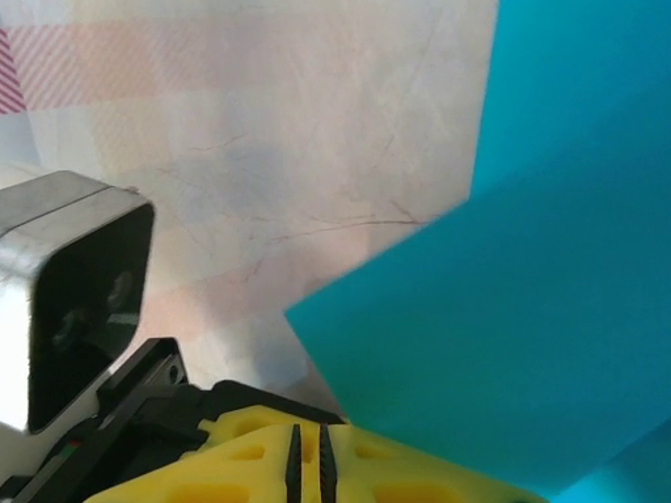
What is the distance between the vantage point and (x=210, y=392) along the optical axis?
0.471ft

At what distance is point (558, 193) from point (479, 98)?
2.2cm

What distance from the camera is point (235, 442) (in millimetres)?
80

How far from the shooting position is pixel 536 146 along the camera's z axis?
0.08 metres

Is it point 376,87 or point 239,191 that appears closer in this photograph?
point 376,87

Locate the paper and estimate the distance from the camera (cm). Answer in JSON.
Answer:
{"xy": [570, 269], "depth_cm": 7.4}

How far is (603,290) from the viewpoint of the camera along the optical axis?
0.238 ft

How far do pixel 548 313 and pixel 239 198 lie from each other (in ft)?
0.38

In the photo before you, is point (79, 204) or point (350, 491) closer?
point (350, 491)

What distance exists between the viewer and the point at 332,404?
158 mm

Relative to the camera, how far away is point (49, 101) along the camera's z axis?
398 millimetres

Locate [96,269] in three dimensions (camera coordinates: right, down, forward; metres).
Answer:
(-0.049, 0.004, 0.102)

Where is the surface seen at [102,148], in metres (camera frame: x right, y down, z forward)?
(-0.138, -0.061, 0.298)

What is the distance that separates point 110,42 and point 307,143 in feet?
0.52

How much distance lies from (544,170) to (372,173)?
4.3 centimetres

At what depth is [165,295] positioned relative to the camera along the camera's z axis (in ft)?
0.89

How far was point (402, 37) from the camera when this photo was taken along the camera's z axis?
0.317 feet

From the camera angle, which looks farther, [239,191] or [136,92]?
[136,92]
